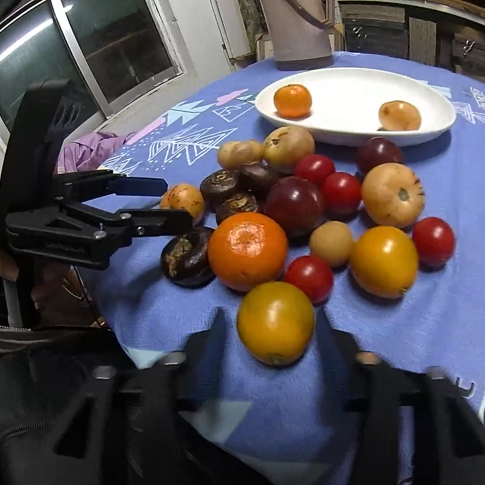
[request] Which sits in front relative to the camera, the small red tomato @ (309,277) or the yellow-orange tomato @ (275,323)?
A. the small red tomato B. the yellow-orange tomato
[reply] B
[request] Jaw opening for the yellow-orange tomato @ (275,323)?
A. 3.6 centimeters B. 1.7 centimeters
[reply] A
